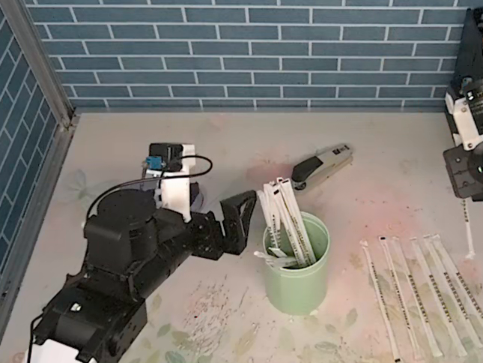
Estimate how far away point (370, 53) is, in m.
1.15
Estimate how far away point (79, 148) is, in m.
1.19
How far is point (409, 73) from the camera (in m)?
1.20
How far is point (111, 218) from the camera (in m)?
0.54
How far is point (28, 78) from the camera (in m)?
1.14
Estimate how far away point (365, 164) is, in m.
1.16
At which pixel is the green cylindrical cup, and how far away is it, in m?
(300, 289), 0.874 m
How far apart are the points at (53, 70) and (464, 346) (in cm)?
97.8
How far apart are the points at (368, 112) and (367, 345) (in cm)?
55.3
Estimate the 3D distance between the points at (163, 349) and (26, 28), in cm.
66.8
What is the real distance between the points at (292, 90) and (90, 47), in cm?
43.4
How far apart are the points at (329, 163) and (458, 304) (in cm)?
36.2
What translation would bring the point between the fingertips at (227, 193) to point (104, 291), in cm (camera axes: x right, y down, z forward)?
-10.0, 9.0, -18.0
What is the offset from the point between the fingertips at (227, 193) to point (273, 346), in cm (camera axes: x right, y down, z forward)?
5.3, 25.9, 15.8
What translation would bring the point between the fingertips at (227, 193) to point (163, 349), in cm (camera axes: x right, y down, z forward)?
-12.6, 26.3, 15.3
